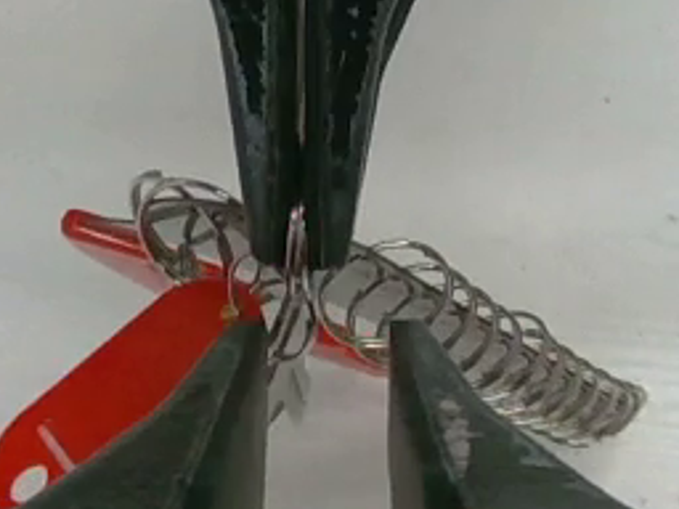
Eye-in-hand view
From the look of it, pixel (218, 102) is 33.6 cm from the camera.
Depth comparison of pixel (608, 351) and pixel (240, 462): the farther is pixel (608, 351).
In the real scene, pixel (218, 102) and pixel (420, 75) are separated by 6.6 cm, point to point.
Pixel (420, 75) is at a depth of 32.8 cm.
Pixel (62, 290) appears at a camera distance of 32.2 cm.
Measured from the camera, pixel (595, 56) is 32.1 cm away.
From the look of it, pixel (383, 242) is 28.6 cm from the camera.
